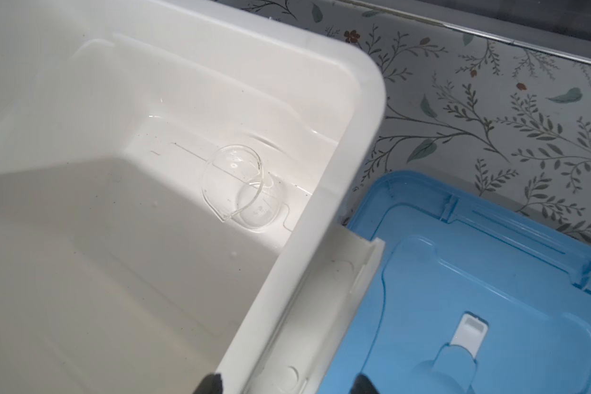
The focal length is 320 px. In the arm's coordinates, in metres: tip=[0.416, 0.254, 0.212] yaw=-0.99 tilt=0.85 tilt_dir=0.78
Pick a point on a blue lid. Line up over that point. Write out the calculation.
Blue lid: pixel (537, 326)
Spot straight below the gripper: (306, 376)
Error right in the picture: about 0.157 m
Error up in the picture: about 0.021 m
Picture right, in the arm's axes = (cos(yaw), sin(yaw)) = (cos(-0.99), sin(-0.99)) = (0.549, -0.836)
Picture up, in the arm's axes = (-sin(yaw), cos(yaw)) = (0.836, 0.549)
Move = error right * picture right + error up * picture up = 0.157 * (0.549, -0.836) + 0.021 * (0.836, 0.549) = (0.104, -0.120) m
Target = tip + move = (0.416, 0.254) + (0.104, -0.120) = (0.520, 0.134) m
Length of the move = sqrt(0.104^2 + (-0.120)^2) = 0.159 m
Lined up to begin with (within 0.02 m)? 0.159 >= 0.02, so no
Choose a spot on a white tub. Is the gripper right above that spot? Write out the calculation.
White tub: pixel (192, 6)
Spot straight below the gripper: (306, 376)
Error right in the picture: about -0.058 m
Error up in the picture: about 0.188 m
Picture right, in the arm's axes = (cos(yaw), sin(yaw)) = (cos(-0.99), sin(-0.99)) = (0.549, -0.836)
Picture up, in the arm's axes = (-sin(yaw), cos(yaw)) = (0.836, 0.549)
Move = error right * picture right + error up * picture up = -0.058 * (0.549, -0.836) + 0.188 * (0.836, 0.549) = (0.125, 0.152) m
Target = tip + move = (0.416, 0.254) + (0.125, 0.152) = (0.541, 0.406) m
Length of the move = sqrt(0.125^2 + 0.152^2) = 0.197 m
Lined up (within 0.02 m)? 0.197 >= 0.02, so no
